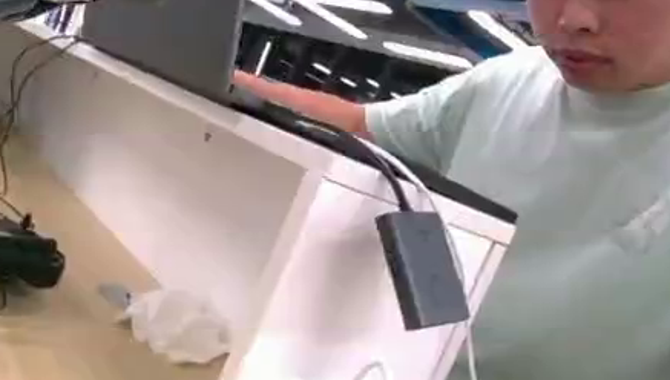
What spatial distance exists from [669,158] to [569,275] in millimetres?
122

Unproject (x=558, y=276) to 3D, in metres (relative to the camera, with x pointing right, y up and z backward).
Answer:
(0.190, -0.075, -0.589)

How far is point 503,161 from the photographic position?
652mm

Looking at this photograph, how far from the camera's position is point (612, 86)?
0.573 meters

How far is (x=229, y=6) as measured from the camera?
456 mm

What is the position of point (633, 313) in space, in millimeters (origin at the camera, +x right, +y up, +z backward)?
(240, -100, -559)

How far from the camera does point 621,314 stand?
0.563 metres

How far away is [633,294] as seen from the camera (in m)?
0.558

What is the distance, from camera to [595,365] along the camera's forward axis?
0.577 m

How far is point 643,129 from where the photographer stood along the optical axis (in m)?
0.571

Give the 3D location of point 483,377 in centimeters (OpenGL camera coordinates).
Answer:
(13.6, -17.5, -62.9)

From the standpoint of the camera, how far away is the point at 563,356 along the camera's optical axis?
0.586 m

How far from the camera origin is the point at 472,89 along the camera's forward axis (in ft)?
2.398
